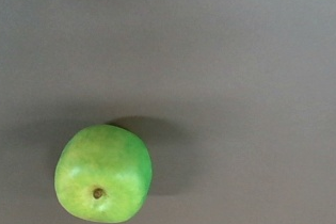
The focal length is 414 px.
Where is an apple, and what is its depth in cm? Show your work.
Position in the image: (104, 174)
Edges: (88, 220), (119, 126)
Size in pixels = √((119 − 88)² + (220 − 126)²) = 99 px
Actual size ≈ 8.0 cm
Distance from the camera = focal length × actual size ÷ size in pixels = 414 × 8.0 ÷ 99 = 33.5 cm
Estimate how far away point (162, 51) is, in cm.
33.7
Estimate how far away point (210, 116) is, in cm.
36.0
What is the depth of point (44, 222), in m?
0.424
